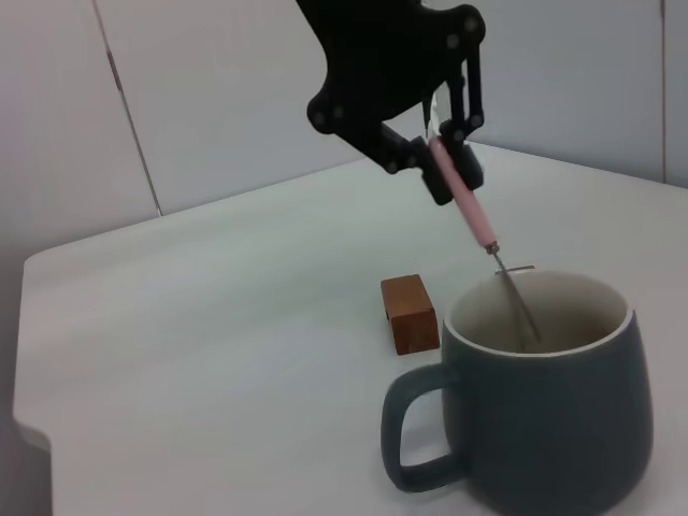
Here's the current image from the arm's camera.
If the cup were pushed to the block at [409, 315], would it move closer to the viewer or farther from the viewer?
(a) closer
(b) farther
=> b
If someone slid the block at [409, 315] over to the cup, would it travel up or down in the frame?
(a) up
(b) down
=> b
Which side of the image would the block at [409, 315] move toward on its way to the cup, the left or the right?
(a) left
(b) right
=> b
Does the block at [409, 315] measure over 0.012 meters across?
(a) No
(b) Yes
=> b
